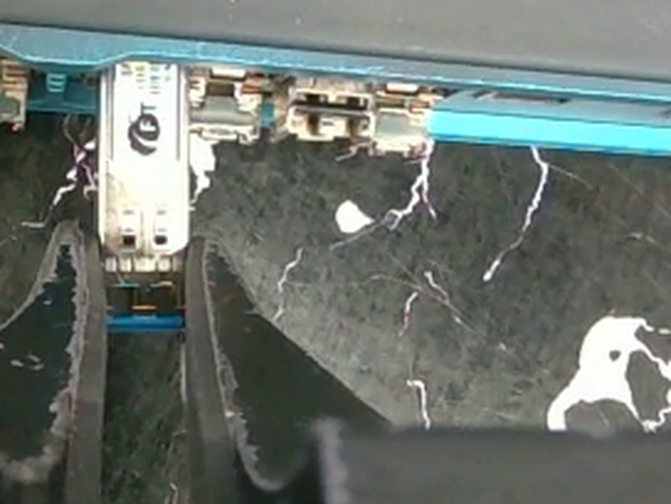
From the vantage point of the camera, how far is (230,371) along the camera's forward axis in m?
0.09

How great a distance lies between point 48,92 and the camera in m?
0.15

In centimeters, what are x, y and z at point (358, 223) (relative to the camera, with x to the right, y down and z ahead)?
(0.4, -0.5, 18.0)

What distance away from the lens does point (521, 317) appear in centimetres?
18.9

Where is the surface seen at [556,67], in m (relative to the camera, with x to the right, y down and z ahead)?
(0.031, -0.027, 0.145)

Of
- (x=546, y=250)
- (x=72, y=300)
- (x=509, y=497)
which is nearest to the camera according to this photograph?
(x=509, y=497)

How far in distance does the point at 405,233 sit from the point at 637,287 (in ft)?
0.15

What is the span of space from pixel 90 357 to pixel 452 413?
101 mm

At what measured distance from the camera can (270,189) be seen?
6.89 inches

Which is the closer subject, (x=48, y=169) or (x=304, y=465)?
(x=304, y=465)

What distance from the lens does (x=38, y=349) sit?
95mm

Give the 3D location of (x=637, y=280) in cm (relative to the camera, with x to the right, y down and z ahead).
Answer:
(5.6, 0.5, 19.7)

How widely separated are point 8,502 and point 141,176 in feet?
0.31

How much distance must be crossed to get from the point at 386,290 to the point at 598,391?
45 millimetres

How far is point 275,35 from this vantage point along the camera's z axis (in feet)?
0.43

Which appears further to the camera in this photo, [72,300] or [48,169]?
[48,169]

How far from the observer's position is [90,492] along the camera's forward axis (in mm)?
92

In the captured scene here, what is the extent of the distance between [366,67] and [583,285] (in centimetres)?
7.8

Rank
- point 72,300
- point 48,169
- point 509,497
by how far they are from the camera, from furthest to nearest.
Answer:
point 48,169
point 72,300
point 509,497

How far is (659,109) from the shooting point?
6.70 inches

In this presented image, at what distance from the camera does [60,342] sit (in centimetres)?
9.8

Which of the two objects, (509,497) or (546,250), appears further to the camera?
(546,250)

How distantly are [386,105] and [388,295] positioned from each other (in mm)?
39
